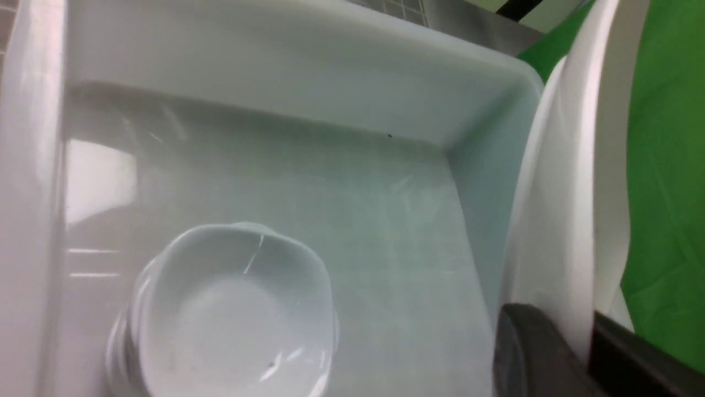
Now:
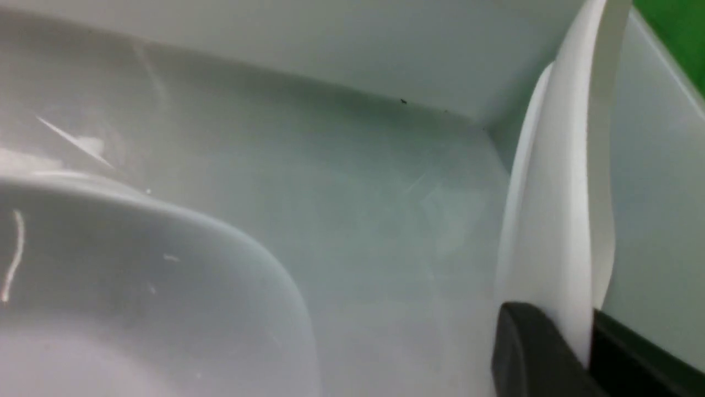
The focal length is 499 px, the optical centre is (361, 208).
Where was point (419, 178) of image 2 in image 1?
[396, 189]
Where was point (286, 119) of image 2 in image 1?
[315, 153]
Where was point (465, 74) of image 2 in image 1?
[432, 118]
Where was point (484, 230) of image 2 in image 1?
[435, 223]
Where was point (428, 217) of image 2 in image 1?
[399, 215]
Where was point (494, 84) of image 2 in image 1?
[452, 123]
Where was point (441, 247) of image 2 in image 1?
[405, 234]
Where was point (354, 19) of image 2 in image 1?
[360, 92]
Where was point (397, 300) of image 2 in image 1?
[376, 265]
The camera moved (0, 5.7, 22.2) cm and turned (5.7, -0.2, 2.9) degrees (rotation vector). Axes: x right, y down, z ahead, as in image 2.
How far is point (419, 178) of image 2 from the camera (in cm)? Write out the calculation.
Same point in image 1: (396, 189)
Lens distortion: small
Corrected for the turn = (396, 189) rotated by (-5.7, 0.2, -2.9) degrees = (398, 237)
Disparity in y = 237 − 178 = 59 px
Pixels from centre = 237 − 208 = 29 px
Depth = (focal length × move down − pixels from centre × move ahead) / disparity = (499 × 5.7 − 29 × 22.2) / 59 = (2844.3 − 643.8) / 59 = 2200.5 / 59 = 37.3 cm
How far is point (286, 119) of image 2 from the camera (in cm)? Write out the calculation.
Same point in image 1: (315, 153)
Lens distortion: small
Corrected for the turn = (315, 153) rotated by (-5.7, 0.2, -2.9) degrees = (316, 205)
Disparity in y = 205 − 119 = 86 px
Pixels from centre = 205 − 208 = -3 px
Depth = (focal length × move down − pixels from centre × move ahead) / disparity = (499 × 5.7 − (-3) × 22.2) / 86 = (2844.3 − (-66.6)) / 86 = 2910.9 / 86 = 33.8 cm
